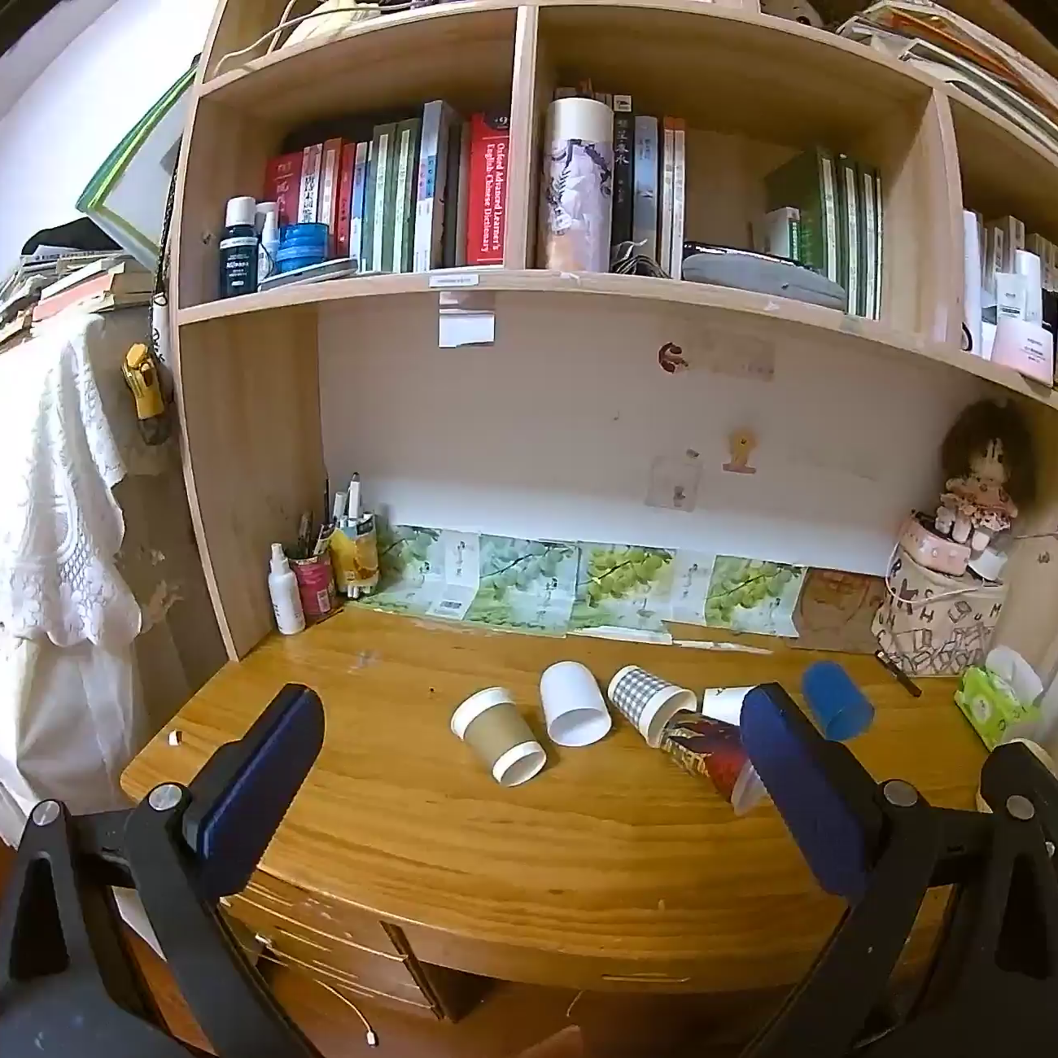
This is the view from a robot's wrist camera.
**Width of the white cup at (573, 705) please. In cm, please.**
Something like 6.5cm.

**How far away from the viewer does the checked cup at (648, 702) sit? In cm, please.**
Depth: 48.3cm.

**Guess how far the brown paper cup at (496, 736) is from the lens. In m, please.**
It's about 0.440m away.

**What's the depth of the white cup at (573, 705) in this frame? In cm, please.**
Somewhere near 48.4cm.

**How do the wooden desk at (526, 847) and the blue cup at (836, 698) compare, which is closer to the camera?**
The wooden desk is nearer the lens.

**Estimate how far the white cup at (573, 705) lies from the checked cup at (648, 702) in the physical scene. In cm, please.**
Around 7.7cm.

